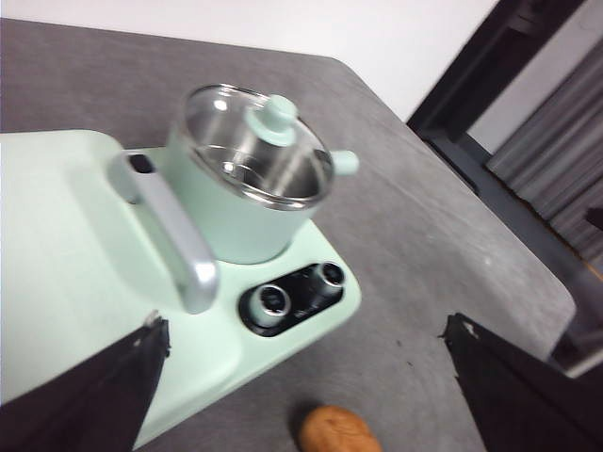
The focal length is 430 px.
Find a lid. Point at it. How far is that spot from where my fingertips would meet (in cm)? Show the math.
Where the fingertips would meet: pixel (312, 329), depth ≈ 12.3 cm
Lid: pixel (246, 136), depth ≈ 38.8 cm
Forward = object depth - fingertip depth = 38.8 - 12.3 = 26.5 cm
Right of the fingertips ≈ -5.7 cm
Down from the fingertips ≈ -11.2 cm
Distance = √(forward² + right² + down²) = √(26.5² + (-5.7)² + (-11.2)²) = 29.3 cm
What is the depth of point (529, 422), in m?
0.08
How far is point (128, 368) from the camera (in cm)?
10.0
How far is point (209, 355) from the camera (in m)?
0.30
